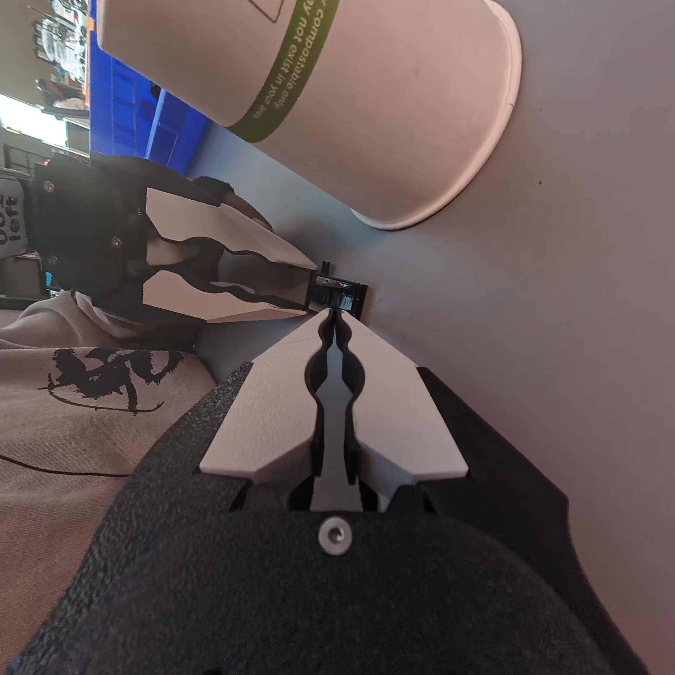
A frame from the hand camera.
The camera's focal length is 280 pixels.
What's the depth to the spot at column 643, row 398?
77 mm
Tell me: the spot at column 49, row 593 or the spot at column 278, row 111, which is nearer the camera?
The spot at column 278, row 111
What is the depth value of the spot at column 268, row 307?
173 mm
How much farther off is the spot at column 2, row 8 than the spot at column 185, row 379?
2946 mm
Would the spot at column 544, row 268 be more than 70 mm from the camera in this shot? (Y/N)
Y
